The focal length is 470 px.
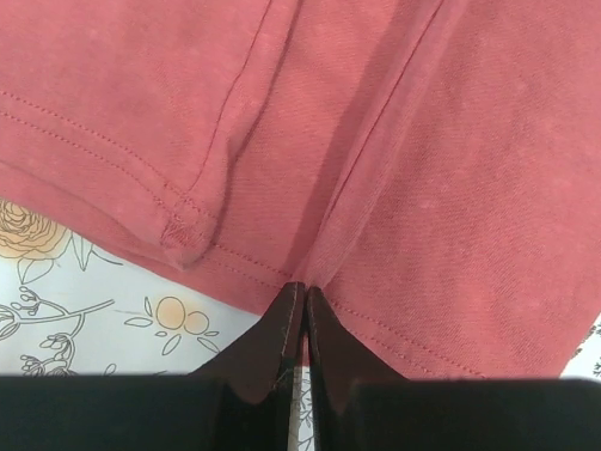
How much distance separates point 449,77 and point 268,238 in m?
0.076

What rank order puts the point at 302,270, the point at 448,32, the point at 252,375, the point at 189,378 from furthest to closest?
the point at 302,270
the point at 448,32
the point at 252,375
the point at 189,378

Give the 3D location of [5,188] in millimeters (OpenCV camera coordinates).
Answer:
(-98, -12, 157)

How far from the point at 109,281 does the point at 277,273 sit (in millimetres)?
62

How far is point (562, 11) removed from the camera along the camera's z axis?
13.3cm

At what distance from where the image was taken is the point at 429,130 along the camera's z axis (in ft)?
0.469

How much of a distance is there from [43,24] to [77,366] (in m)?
0.121

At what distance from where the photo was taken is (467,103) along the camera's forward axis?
0.458 ft

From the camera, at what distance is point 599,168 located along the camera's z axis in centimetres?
14.1

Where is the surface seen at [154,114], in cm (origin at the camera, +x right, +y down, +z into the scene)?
(-4.7, -3.5, 15.1)

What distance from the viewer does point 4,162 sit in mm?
153

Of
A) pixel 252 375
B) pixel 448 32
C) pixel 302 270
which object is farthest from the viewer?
pixel 302 270

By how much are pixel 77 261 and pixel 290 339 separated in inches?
4.15

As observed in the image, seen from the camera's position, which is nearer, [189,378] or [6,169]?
[189,378]

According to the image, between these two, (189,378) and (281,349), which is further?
(281,349)

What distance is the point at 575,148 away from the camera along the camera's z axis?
0.140 metres

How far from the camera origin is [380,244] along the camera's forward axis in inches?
5.96

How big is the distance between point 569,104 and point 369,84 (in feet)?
0.194

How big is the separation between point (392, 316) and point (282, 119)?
0.073 m

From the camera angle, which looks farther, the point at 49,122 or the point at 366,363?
the point at 49,122

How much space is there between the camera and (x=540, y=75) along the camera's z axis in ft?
0.446

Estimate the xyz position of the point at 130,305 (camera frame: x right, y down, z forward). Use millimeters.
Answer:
(-62, 29, 171)

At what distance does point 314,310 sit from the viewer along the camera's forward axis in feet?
0.380
